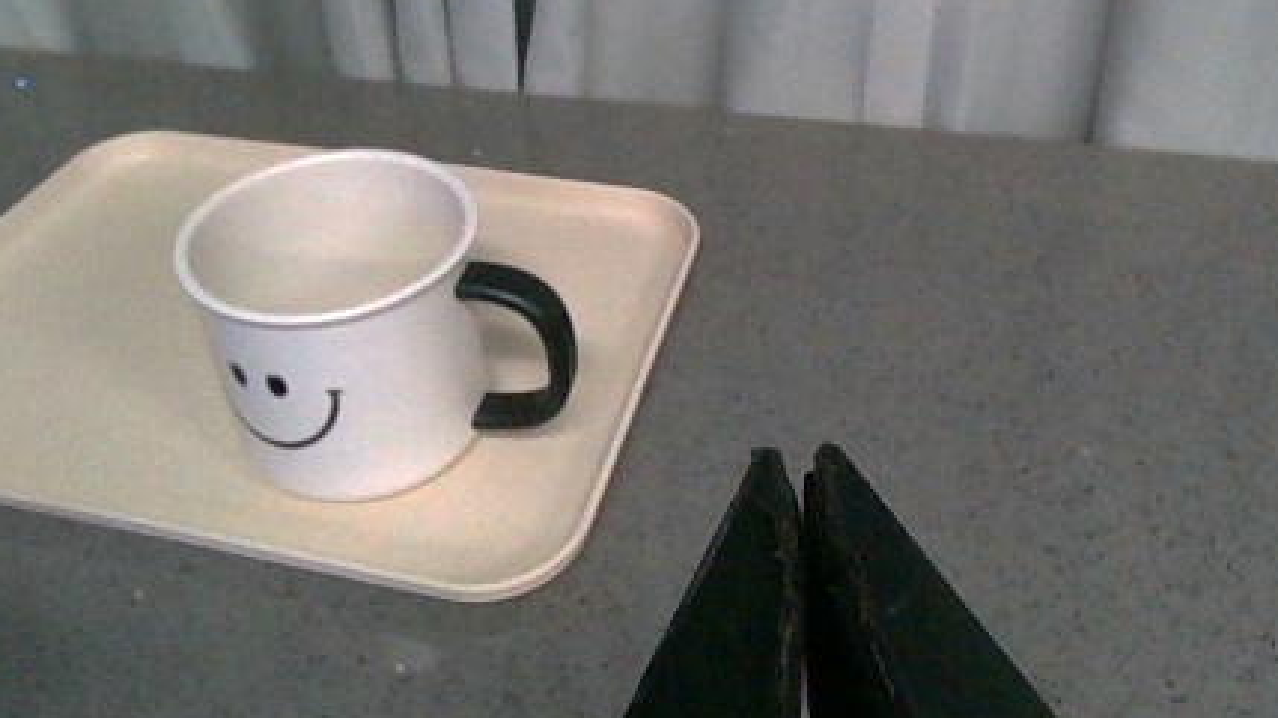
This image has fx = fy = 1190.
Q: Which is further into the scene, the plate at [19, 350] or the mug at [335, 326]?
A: The plate.
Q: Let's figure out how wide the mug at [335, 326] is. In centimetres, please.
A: 8.5 cm.
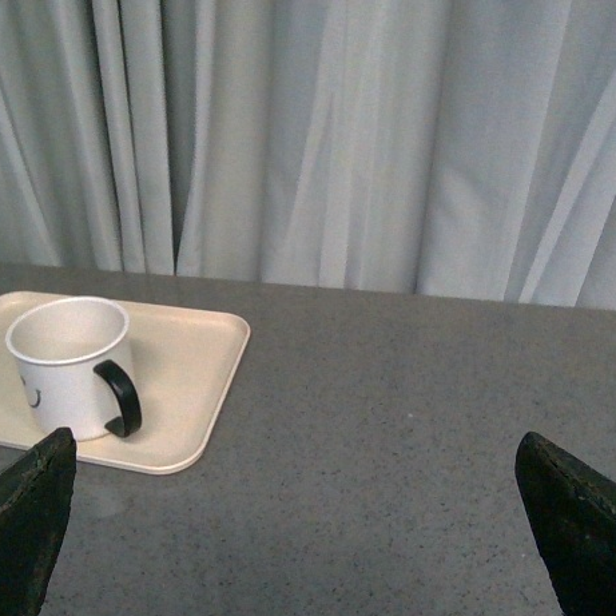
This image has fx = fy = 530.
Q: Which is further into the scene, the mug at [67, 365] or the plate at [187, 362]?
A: The plate.
